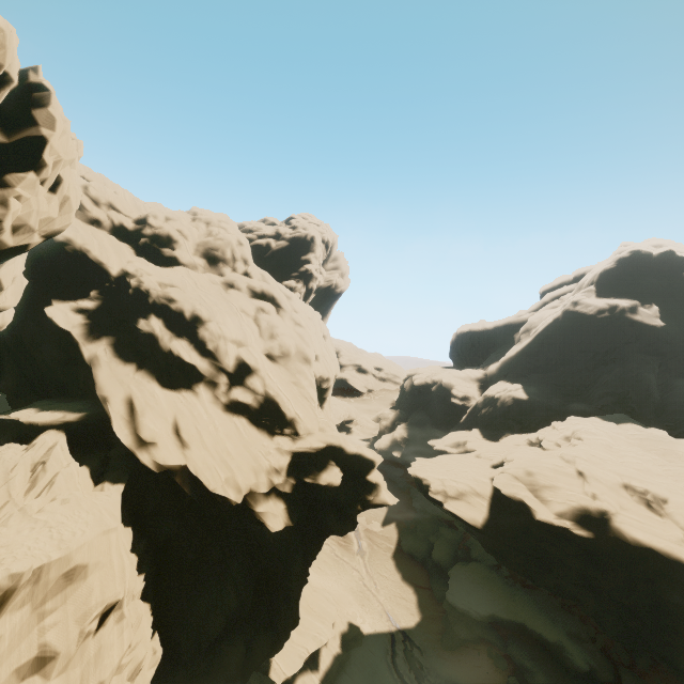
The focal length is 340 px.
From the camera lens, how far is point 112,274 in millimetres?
31047

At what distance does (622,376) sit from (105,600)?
65.9 meters

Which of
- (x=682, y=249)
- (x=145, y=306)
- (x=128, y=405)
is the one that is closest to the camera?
(x=128, y=405)

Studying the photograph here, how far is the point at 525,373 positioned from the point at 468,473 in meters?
33.7

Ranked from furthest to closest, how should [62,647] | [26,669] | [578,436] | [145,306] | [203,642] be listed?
[578,436] > [145,306] > [203,642] > [62,647] > [26,669]

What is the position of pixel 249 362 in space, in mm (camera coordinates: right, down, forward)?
(-7949, 1792, 29406)

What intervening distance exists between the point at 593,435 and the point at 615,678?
21.6 m

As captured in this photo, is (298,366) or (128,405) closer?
(128,405)

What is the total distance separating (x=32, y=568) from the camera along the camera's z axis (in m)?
11.9

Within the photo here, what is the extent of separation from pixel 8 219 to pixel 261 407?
18.8 metres

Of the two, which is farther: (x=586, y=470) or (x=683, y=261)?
(x=683, y=261)

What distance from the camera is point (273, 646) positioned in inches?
947

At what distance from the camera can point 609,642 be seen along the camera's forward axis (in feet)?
99.6

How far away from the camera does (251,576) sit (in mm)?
23812

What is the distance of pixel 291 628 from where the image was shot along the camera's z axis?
26609 mm

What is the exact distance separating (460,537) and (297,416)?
118ft

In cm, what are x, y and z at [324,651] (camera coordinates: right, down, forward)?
(-166, 2918, 3225)

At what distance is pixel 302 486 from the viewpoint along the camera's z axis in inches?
1022

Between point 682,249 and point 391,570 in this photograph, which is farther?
point 682,249

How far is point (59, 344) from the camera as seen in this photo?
2705cm

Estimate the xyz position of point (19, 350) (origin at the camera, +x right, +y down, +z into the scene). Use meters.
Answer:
(-26.51, 0.66, 28.14)

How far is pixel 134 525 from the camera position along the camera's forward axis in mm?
20734

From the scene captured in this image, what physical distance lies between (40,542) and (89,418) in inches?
404
